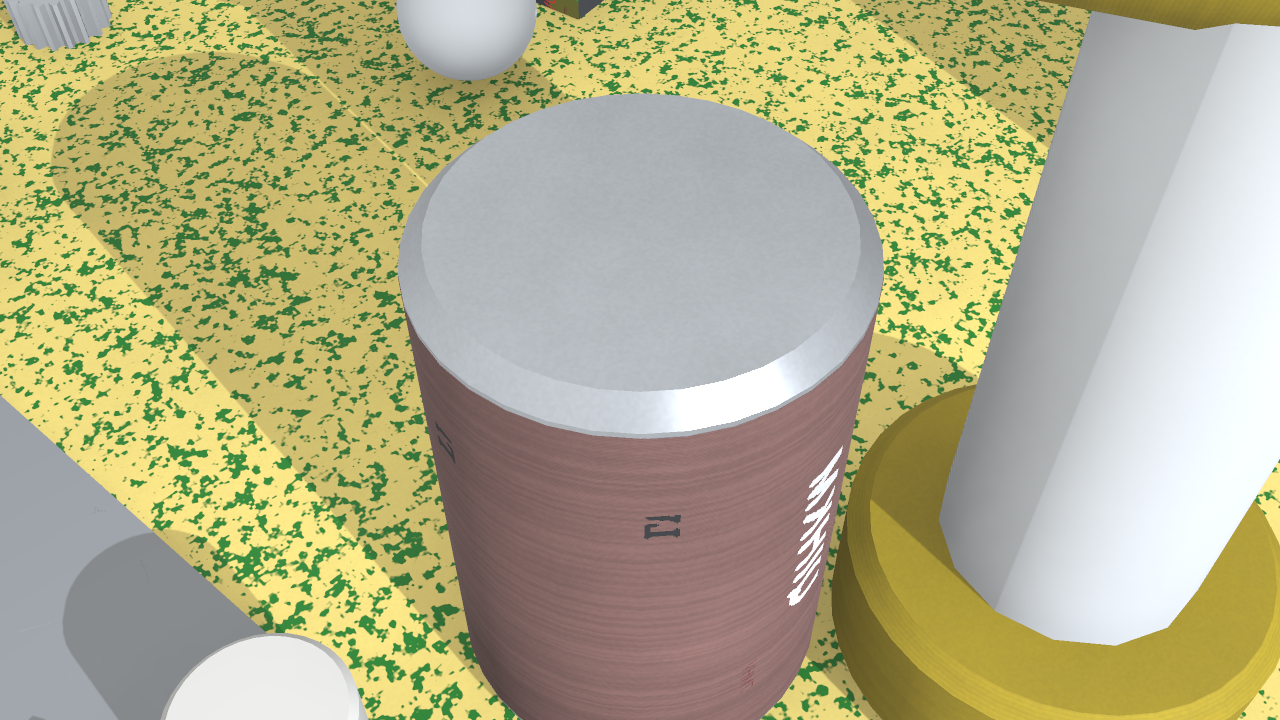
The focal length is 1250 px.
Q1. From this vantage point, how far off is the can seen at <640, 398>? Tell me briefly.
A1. It's roughly 167 millimetres from the lens.

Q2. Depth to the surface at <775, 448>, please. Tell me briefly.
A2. I'd say 178 millimetres.

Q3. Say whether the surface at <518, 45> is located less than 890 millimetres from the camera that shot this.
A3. Yep.

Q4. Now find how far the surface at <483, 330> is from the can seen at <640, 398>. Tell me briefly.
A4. My estimate is 25 millimetres.

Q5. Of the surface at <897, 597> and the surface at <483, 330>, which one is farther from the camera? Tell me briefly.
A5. The surface at <897, 597>.

